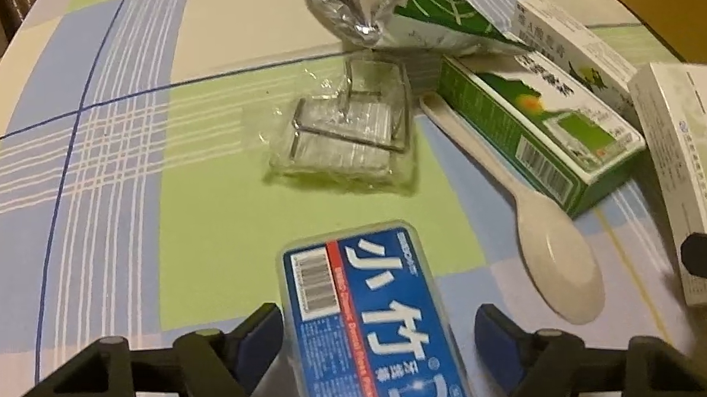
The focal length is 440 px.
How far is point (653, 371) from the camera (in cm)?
7.8
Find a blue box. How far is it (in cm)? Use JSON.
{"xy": [375, 332], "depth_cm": 13.8}
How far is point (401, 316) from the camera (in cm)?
14.1
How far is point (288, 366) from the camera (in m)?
0.163
